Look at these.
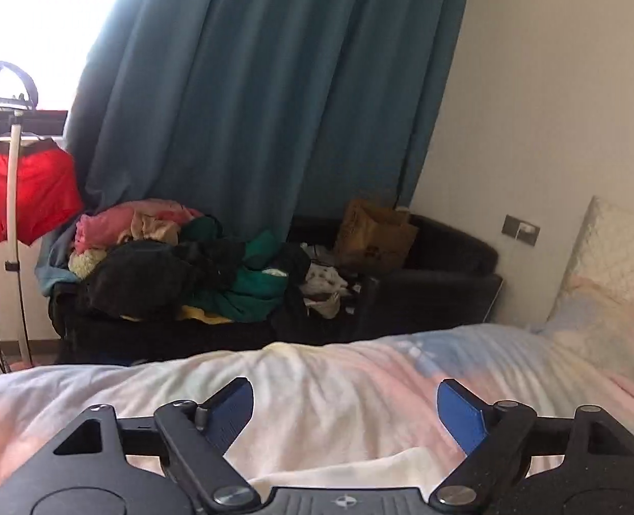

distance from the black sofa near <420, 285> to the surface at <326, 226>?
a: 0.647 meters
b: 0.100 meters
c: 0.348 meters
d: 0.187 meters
a: 0.647 meters
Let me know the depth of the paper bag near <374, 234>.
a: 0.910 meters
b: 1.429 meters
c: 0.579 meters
b: 1.429 meters
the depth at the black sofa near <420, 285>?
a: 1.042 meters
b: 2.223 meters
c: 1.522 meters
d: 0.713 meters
a: 1.042 meters
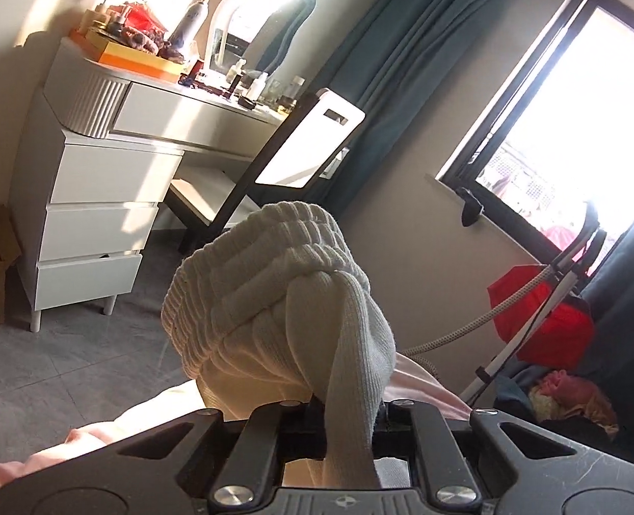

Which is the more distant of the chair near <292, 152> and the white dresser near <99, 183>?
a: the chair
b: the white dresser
a: the chair
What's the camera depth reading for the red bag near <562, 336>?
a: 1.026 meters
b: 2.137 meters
a: 1.026 meters
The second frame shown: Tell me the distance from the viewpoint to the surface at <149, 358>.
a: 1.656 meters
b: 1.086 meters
b: 1.086 meters
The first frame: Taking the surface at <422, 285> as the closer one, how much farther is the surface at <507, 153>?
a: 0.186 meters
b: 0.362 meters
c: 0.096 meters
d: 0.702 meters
b: 0.362 meters
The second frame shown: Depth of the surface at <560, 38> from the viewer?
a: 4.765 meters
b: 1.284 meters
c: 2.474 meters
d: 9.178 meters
b: 1.284 meters
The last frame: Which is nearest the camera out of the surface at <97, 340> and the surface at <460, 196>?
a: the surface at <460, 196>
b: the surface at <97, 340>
b: the surface at <97, 340>
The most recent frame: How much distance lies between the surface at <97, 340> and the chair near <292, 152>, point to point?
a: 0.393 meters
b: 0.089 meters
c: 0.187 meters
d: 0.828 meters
d: 0.828 meters
